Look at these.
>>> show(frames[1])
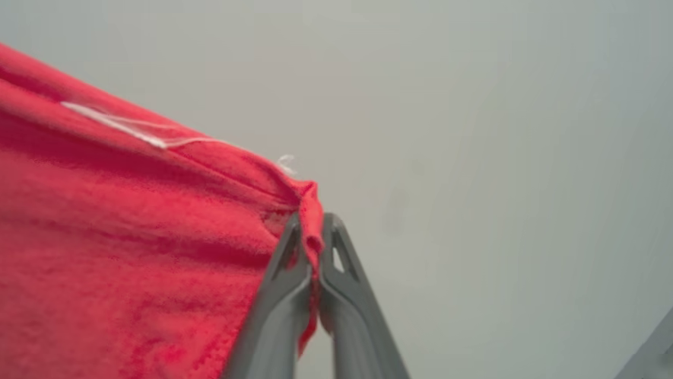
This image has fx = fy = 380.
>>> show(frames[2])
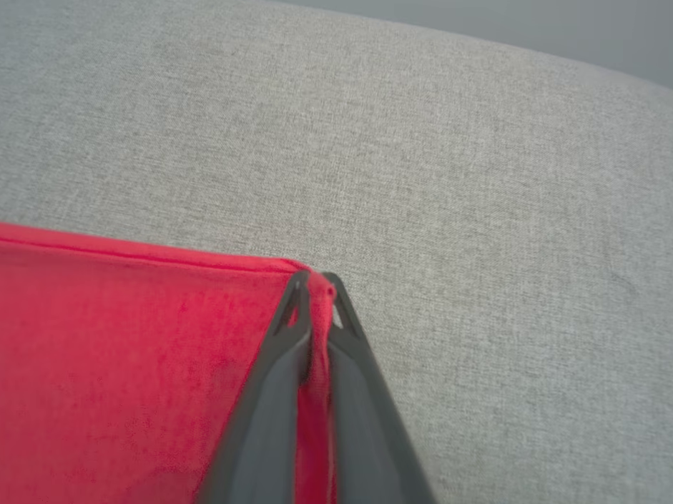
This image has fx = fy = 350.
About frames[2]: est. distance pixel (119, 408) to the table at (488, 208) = 181 millimeters.
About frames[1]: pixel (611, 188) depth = 375 millimeters.
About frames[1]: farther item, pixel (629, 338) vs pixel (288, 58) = Pixel (629, 338).
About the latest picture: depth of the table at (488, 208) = 179 millimeters.
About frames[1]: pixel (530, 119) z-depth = 364 millimeters.
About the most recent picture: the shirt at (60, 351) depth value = 119 millimeters.
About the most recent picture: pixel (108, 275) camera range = 131 millimeters.
